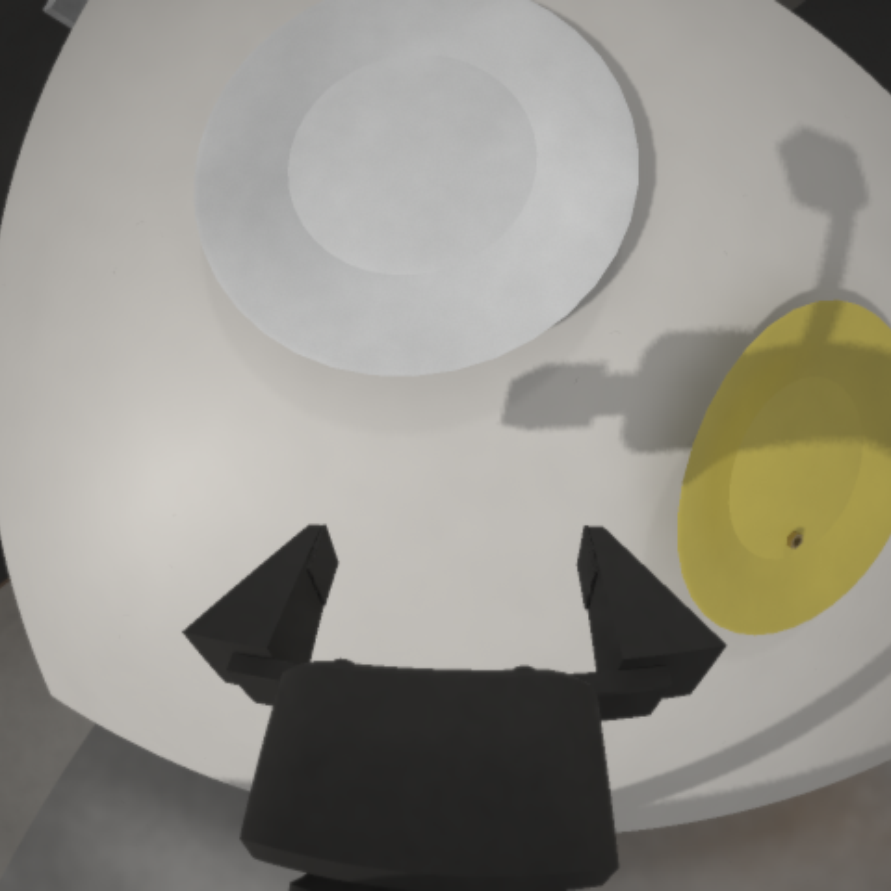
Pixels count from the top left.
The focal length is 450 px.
[INFO] end effector lateral offset to the nut at <795, 539>: 0.198 meters right
[INFO] the plate at <414, 180> horizontal offset from tool tip: 0.021 meters left
[INFO] the plate at <799, 468> left-right relation to gripper: right
[INFO] the spot at <524, 41> left-right relation to gripper: right
[INFO] remaining stroke from the fingertips to the plate at <799, 468>: 0.080 meters
[INFO] distance camera to the plate at <414, 180>: 0.163 meters
